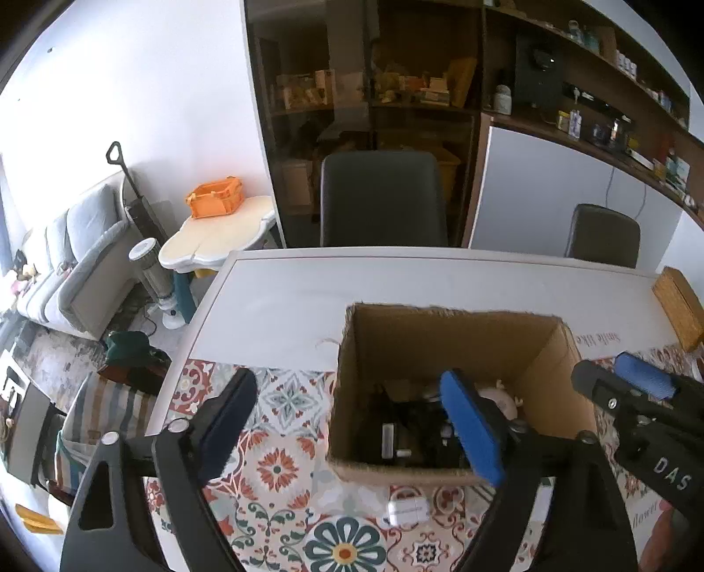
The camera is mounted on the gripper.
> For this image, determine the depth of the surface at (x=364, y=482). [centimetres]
23.6 centimetres
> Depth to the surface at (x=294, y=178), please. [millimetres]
1082 millimetres
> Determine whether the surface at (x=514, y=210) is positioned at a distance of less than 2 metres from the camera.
yes
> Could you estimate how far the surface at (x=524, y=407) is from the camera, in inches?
10.9 inches
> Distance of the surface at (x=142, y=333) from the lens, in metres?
0.398 metres
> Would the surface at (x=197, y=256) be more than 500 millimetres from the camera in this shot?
yes
